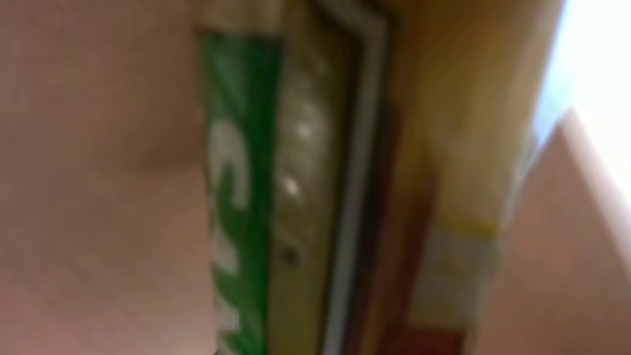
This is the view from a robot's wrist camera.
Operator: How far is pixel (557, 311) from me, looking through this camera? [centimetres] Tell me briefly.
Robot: From the lens, pixel (557, 311) is about 39.9 cm away.
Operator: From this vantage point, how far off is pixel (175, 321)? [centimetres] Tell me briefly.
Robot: The range from the camera to pixel (175, 321) is 24.1 cm.
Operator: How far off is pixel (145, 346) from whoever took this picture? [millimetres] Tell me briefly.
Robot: The camera sees pixel (145, 346) at a depth of 234 mm.
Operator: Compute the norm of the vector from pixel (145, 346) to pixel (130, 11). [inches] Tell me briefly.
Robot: The 3D distance between pixel (145, 346) and pixel (130, 11) comes to 8.0 in.
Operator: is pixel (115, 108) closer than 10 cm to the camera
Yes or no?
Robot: no
